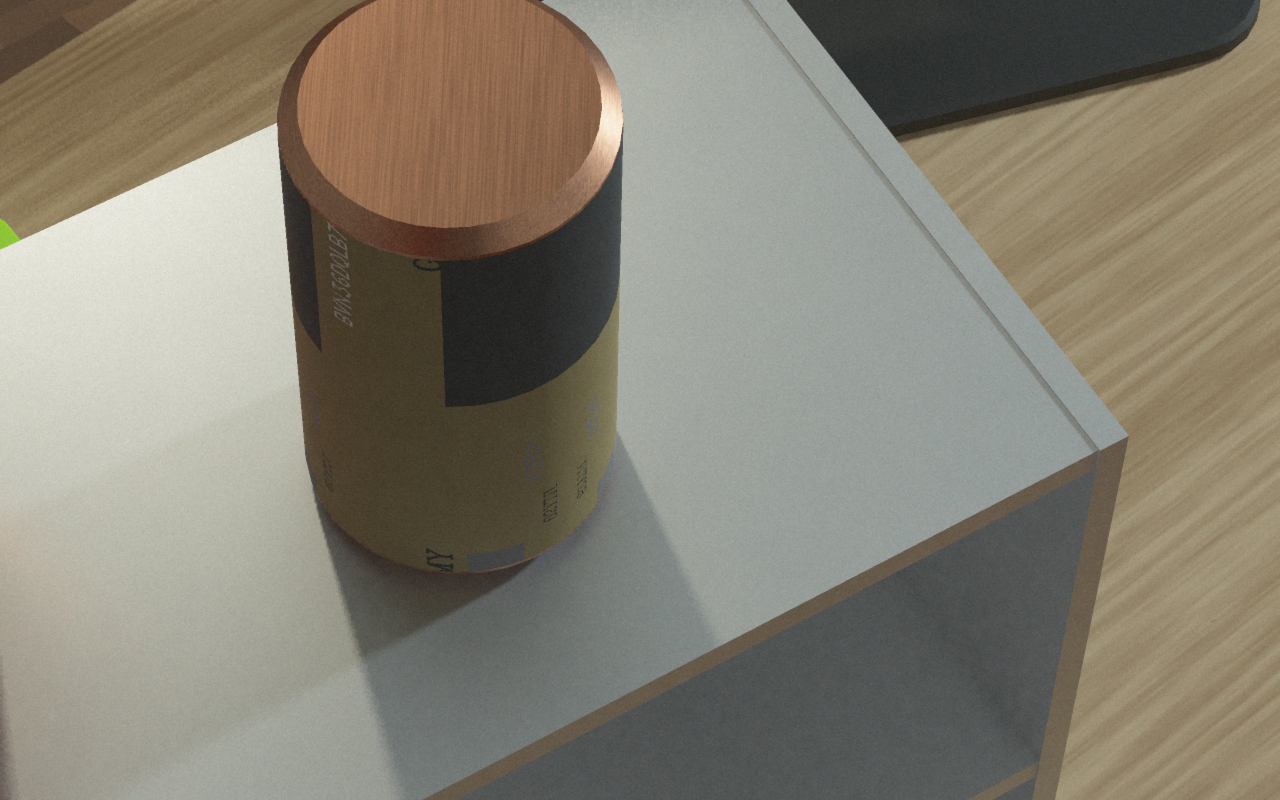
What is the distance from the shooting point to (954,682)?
3.470 ft

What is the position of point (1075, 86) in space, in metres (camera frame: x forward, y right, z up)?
(1.336, 0.134, 0.096)

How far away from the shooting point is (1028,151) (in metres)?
1.33

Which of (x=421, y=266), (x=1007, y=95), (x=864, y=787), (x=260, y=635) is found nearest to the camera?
(x=421, y=266)

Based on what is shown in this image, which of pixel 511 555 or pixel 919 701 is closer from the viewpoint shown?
pixel 511 555

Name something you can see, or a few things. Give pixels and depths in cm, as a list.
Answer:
- can (454, 275): 81.6 cm

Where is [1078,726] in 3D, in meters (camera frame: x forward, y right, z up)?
(1.219, 0.123, -0.092)

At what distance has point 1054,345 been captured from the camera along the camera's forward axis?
3.100ft

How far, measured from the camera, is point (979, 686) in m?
1.06

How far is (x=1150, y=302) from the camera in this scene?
51.14 inches

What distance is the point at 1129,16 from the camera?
1.35 m

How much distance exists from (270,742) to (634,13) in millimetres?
205

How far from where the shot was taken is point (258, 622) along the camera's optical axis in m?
0.90

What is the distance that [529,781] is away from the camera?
1.04 metres

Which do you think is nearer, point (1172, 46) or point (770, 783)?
point (770, 783)

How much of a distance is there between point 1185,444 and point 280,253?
0.40 metres

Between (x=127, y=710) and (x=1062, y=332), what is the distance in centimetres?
47.0

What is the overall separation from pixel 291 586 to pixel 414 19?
0.14 meters
